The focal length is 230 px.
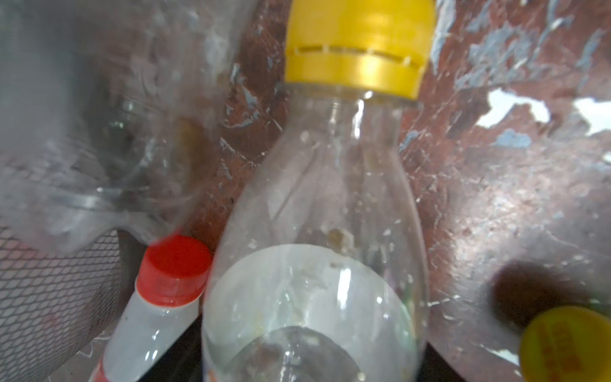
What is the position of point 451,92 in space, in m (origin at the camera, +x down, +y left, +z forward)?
(-0.029, -0.046, 0.072)

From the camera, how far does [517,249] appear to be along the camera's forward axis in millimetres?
78

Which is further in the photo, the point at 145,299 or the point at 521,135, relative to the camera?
the point at 145,299

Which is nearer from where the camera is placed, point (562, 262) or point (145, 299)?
point (562, 262)

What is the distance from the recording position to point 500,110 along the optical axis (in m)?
0.070

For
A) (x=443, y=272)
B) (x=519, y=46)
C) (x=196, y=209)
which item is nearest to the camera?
(x=519, y=46)

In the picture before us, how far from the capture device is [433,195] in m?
0.082

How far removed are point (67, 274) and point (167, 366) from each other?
73 mm

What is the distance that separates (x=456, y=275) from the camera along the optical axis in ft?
0.285

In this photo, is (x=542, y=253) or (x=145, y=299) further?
(x=145, y=299)

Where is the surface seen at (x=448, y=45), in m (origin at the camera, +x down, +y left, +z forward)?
(-0.041, -0.043, 0.069)

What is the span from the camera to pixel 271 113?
3.63 inches

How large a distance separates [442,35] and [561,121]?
0.041m

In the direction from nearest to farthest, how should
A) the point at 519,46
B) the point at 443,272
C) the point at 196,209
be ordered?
the point at 519,46, the point at 443,272, the point at 196,209

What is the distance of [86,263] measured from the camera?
0.334 feet

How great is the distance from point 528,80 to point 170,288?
14.7 cm

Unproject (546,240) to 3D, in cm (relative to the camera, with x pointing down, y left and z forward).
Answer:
(1.5, -7.8, 7.5)

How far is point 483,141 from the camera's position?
0.239 feet

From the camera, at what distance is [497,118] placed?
70mm

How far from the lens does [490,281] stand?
0.275 feet

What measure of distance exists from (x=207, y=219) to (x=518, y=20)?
13.7 centimetres

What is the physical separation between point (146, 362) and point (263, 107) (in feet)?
0.411

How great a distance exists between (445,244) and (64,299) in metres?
0.159
